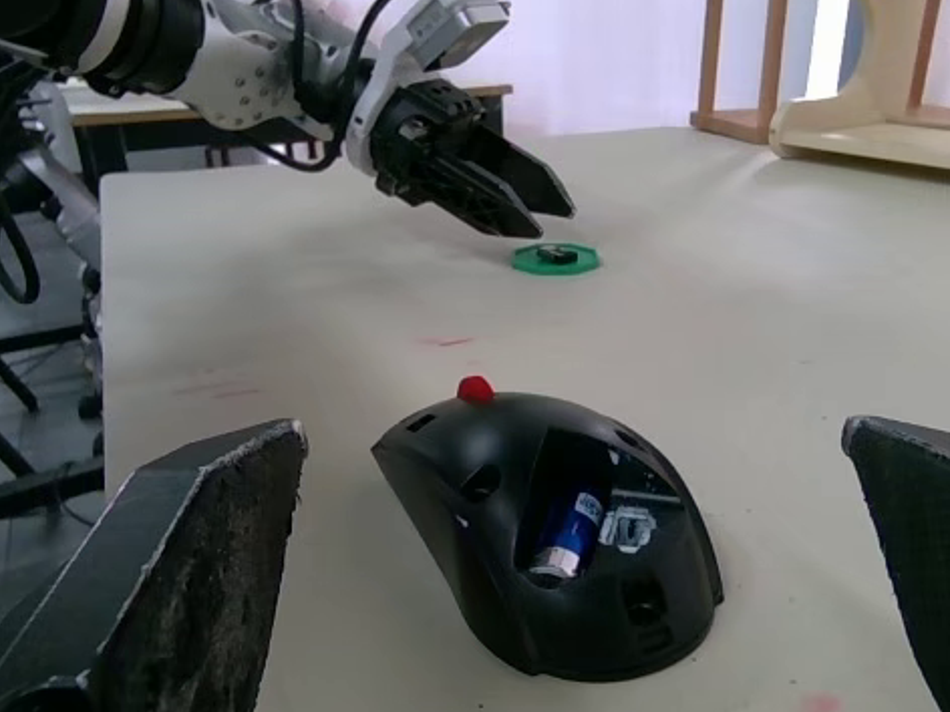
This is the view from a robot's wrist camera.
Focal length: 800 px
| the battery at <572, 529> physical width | 1.1 cm |
